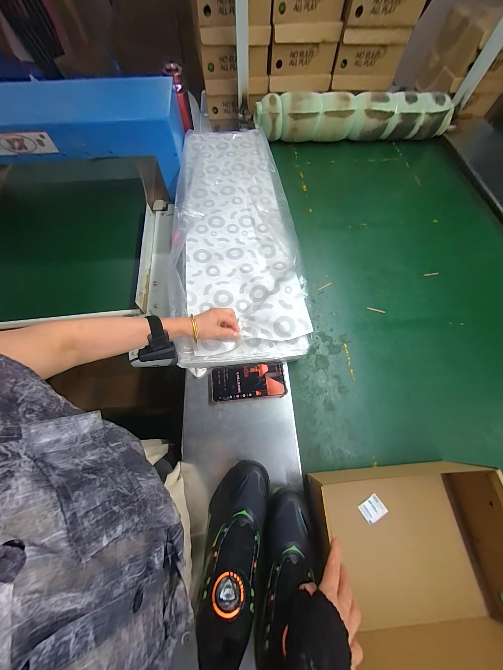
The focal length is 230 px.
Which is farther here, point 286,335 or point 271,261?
point 271,261

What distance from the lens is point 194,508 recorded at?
456 millimetres

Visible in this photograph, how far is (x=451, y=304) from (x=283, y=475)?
65.4 centimetres

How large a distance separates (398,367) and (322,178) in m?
0.763

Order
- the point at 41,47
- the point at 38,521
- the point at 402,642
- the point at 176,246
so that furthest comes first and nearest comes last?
1. the point at 41,47
2. the point at 176,246
3. the point at 402,642
4. the point at 38,521

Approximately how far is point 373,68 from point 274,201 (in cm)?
82.1

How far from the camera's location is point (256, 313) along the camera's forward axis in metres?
0.520

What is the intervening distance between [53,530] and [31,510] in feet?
0.065

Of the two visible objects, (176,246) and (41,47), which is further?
(41,47)

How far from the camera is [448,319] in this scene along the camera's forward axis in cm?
63.1

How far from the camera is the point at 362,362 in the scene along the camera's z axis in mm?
573

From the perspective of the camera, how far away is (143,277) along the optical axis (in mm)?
696

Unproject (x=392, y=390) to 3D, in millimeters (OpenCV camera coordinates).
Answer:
(336, 132, 545)

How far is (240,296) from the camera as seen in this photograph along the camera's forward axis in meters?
0.570

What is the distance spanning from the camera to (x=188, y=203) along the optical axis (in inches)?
26.74

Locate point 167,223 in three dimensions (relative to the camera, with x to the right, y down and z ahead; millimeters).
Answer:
(-302, -399, 823)

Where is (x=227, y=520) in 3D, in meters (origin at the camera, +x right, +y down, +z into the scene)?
(-0.038, 0.293, 0.362)

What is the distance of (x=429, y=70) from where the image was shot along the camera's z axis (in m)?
1.084

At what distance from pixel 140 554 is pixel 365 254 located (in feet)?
2.668

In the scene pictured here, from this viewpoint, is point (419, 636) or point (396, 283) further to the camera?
point (396, 283)

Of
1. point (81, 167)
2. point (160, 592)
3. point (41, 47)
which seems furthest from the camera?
point (41, 47)

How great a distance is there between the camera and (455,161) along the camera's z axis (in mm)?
923

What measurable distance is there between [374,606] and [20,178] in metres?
1.694
